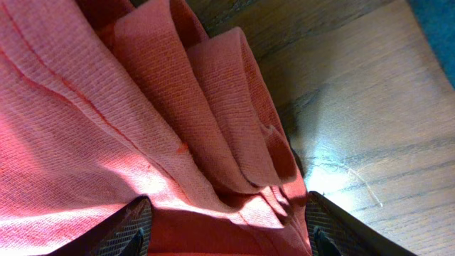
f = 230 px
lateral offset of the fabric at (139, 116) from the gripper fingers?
left 1 in
